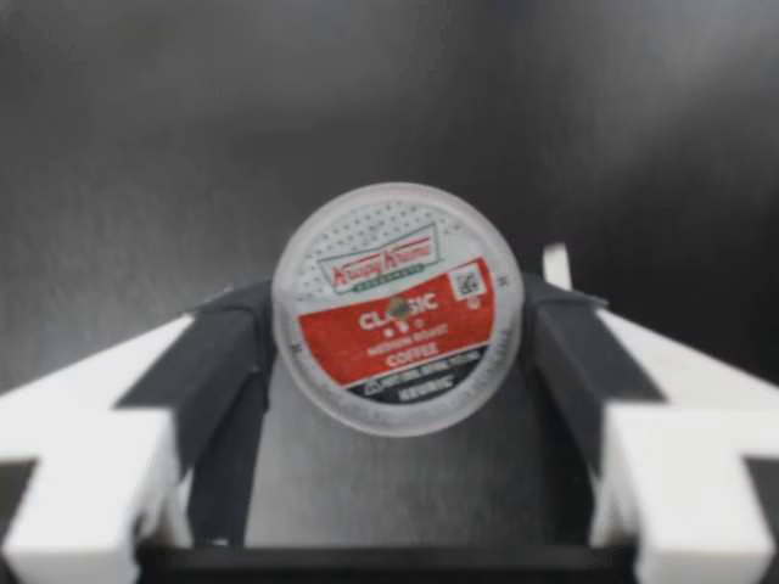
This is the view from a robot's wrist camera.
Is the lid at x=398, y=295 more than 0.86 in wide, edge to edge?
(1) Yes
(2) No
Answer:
(1) Yes
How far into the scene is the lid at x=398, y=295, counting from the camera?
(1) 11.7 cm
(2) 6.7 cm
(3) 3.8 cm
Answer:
(1) 11.7 cm
